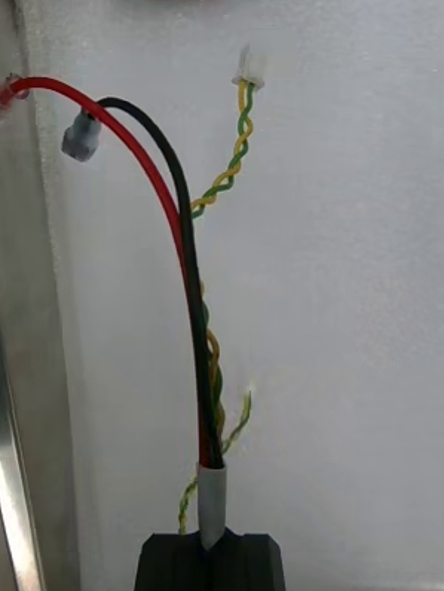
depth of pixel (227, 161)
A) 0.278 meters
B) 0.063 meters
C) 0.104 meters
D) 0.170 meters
D)
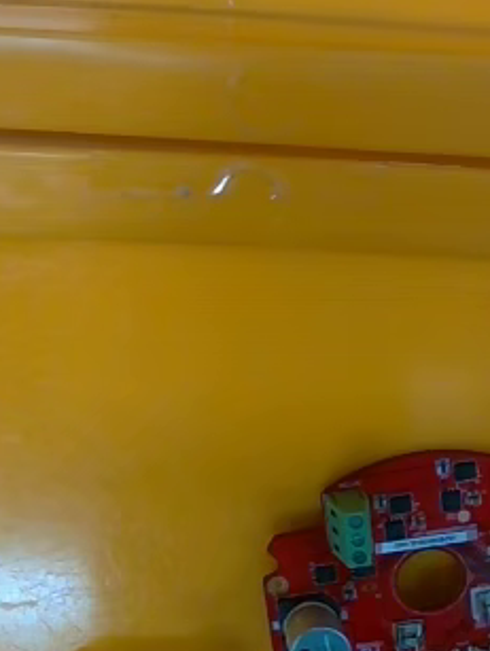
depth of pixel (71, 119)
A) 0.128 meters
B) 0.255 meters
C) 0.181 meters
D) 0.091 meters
A)
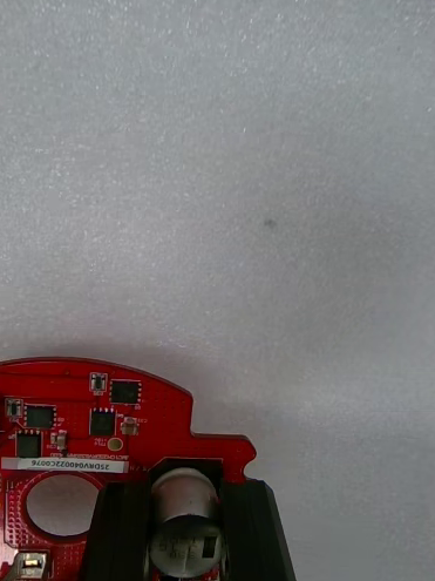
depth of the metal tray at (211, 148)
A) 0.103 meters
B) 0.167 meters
A)
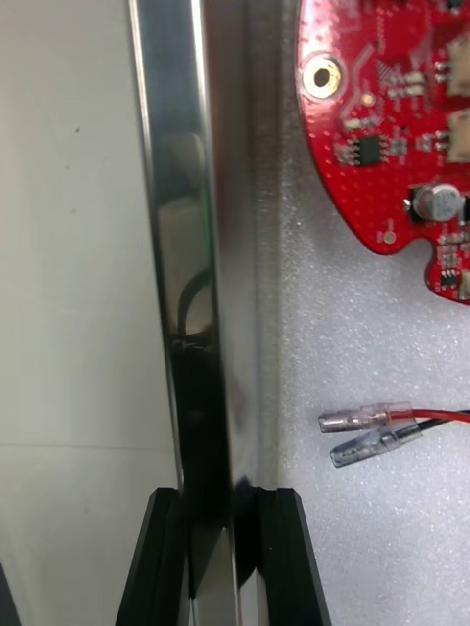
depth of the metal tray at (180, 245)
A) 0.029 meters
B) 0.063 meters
B)
